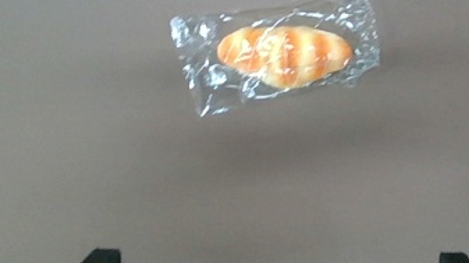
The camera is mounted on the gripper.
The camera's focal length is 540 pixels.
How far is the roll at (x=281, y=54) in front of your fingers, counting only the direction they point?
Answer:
roughly 0.367 metres
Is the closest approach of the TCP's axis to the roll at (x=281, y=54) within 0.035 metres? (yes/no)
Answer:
yes
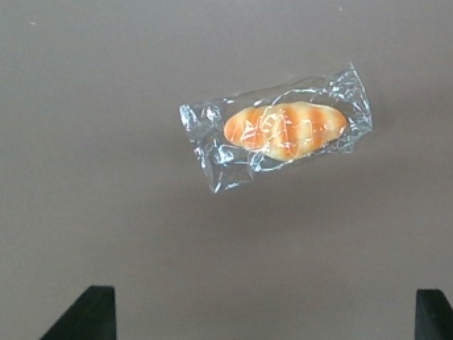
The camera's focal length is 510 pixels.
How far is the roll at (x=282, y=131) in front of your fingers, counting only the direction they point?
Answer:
roughly 0.380 metres
